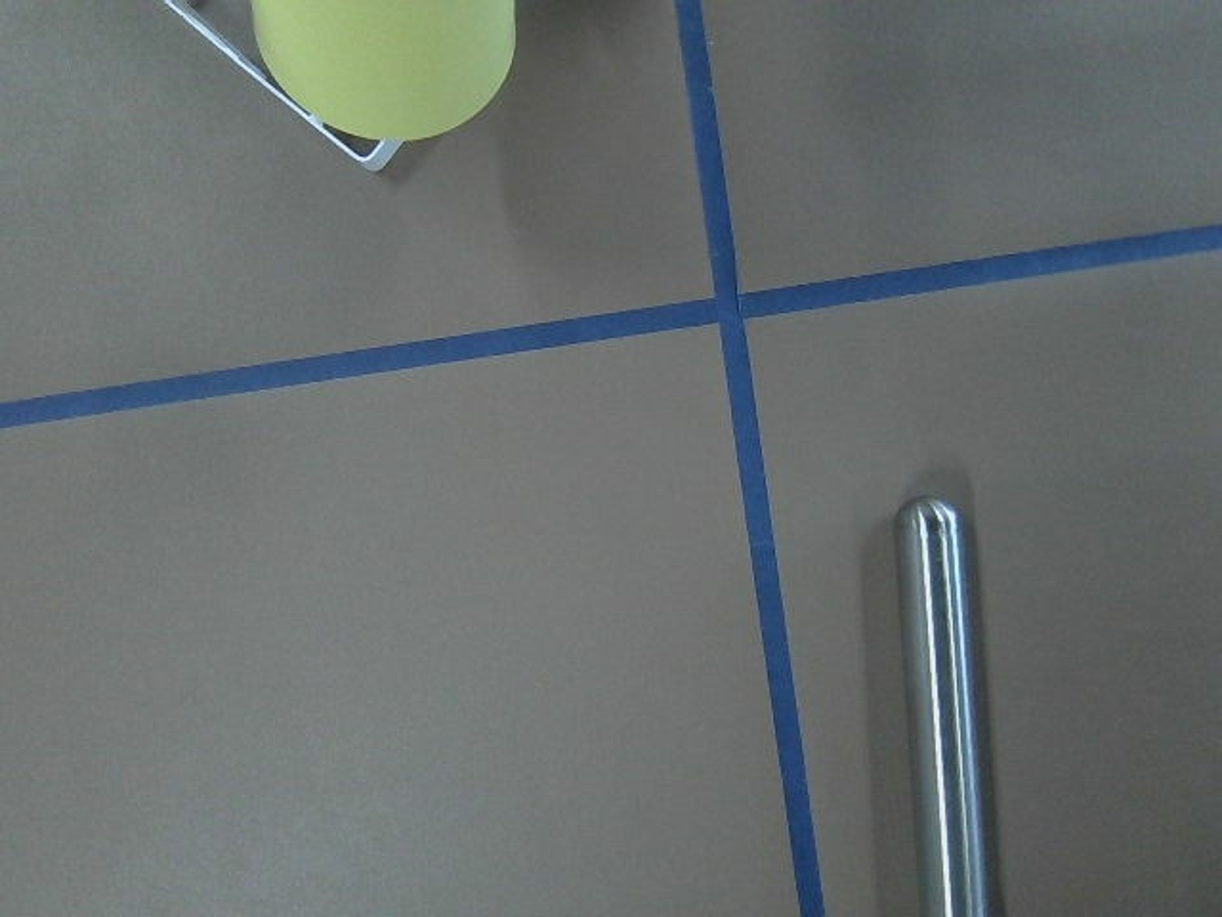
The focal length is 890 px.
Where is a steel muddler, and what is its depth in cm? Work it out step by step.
Position in the image: (942, 707)
Opposite edges: (911, 710), (978, 706)
Size in the image = sqrt((978 - 911)**2 + (710 - 706)**2) = 67 px
Physical size ~ 2.7 cm
Depth = focal length * physical size / size in the image = 890 * 2.7 / 67 = 35.9 cm
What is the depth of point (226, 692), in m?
0.359
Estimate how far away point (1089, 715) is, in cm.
35.3
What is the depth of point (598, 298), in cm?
34.7
